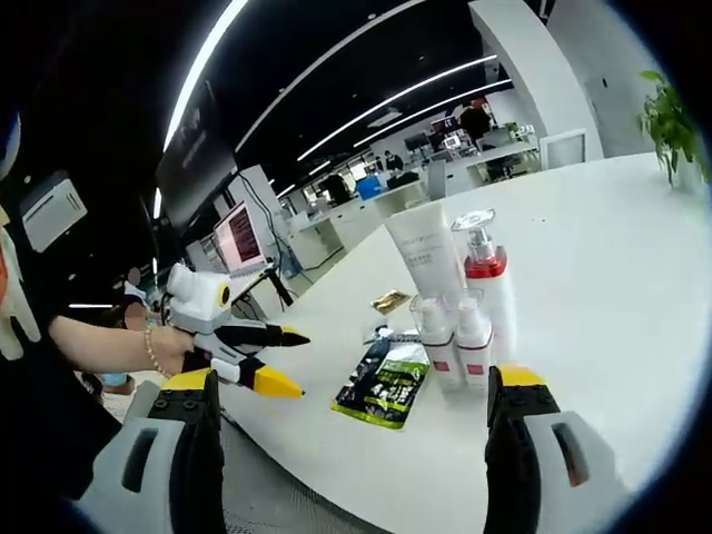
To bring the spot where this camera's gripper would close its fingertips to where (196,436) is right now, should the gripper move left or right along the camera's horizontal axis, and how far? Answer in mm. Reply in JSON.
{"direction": "left", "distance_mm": 62}

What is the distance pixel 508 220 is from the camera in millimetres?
507

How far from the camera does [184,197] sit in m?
0.72

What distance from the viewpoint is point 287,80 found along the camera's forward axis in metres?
2.32

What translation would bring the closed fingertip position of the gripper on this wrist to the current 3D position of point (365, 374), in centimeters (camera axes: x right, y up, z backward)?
(0.7, -9.5, -18.0)

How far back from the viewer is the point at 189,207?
72.6cm

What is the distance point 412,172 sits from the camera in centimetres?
252.3

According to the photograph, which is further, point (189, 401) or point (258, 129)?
point (258, 129)

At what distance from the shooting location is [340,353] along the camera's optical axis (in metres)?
0.39

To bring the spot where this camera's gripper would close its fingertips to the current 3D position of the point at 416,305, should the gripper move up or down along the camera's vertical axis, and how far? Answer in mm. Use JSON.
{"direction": "up", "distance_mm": 24}

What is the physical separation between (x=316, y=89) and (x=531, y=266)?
3899mm

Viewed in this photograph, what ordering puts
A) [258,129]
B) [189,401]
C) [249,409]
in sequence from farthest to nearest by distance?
[258,129] → [249,409] → [189,401]

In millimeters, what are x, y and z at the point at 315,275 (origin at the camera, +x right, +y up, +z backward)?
(-586, -115, -3664)

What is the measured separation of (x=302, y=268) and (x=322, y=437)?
13.126 ft

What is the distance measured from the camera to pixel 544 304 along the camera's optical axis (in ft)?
0.78

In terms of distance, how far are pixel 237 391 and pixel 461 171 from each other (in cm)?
246.7

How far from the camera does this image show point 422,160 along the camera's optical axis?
4945 millimetres

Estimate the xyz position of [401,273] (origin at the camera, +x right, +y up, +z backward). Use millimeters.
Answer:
(118, -12, -566)

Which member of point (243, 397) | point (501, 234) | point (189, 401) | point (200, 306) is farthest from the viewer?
point (501, 234)

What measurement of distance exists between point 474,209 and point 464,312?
2.254ft

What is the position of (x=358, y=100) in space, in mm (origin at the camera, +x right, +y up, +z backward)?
(118, 3261, -3744)

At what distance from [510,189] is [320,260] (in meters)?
3.55

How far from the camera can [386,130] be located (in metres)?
5.19

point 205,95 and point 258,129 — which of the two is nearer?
point 205,95

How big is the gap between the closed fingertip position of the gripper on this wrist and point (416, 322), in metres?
0.08

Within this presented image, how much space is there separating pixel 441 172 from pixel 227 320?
7.102 feet

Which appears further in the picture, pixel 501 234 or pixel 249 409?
pixel 501 234
